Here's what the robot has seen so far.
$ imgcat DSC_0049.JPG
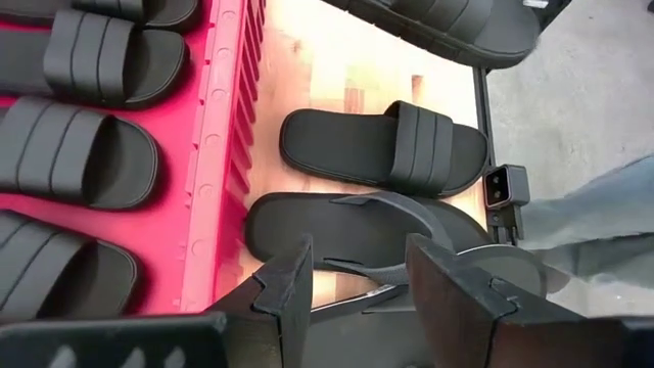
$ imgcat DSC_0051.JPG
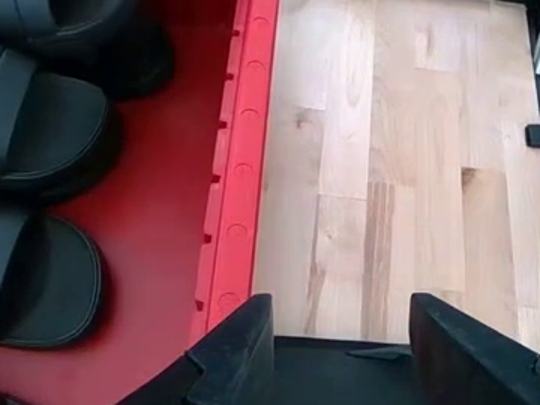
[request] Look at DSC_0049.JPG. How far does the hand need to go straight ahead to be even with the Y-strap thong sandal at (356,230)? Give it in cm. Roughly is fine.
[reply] 24 cm
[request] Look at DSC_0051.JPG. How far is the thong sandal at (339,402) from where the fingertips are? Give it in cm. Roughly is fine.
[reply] 29 cm
